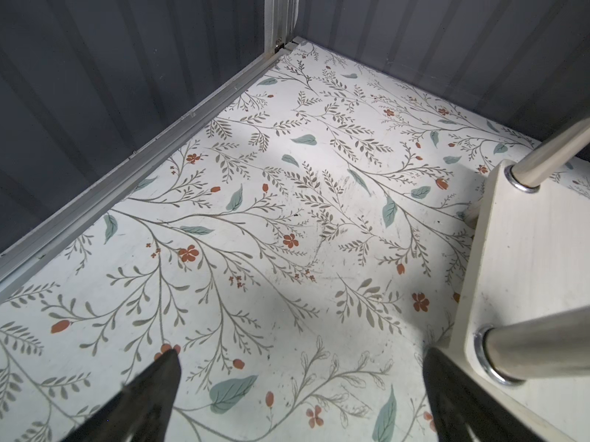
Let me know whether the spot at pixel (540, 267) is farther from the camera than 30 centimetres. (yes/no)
No.

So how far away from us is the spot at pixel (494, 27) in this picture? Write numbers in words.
Thirty-four centimetres.

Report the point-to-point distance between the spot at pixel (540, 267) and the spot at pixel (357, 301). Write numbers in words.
Thirteen centimetres.

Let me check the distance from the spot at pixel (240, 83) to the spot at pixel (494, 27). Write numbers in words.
Thirty-eight centimetres.

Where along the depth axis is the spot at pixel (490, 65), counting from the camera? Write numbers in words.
Thirty-seven centimetres.

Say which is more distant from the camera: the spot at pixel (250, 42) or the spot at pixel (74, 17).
The spot at pixel (250, 42).

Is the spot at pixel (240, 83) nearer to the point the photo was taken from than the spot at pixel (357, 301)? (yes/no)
No.

